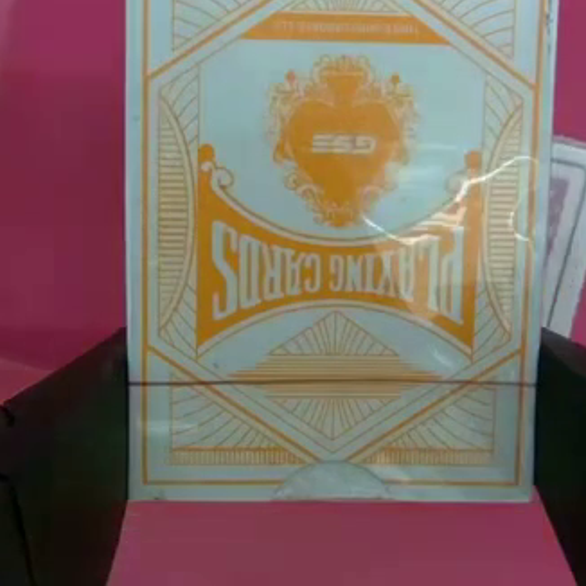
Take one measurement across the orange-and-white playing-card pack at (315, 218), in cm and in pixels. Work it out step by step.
Actual size ≈ 6.3 cm
Opposite edges: (127, 218), (544, 220)
Size in the image = √((544 - 127)² + (220 - 218)²) = 417 px
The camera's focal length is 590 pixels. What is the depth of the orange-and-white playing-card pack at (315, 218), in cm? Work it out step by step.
Depth = focal length × actual size / size in the image = 590 × 6.3 / 417 = 8.9 cm
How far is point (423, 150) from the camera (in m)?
0.088
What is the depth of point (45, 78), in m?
0.168
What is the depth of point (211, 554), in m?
0.181
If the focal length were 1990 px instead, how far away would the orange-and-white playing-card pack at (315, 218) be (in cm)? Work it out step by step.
Depth = focal length × actual size / size in the image = 1990 × 6.3 / 417 = 30.1 cm
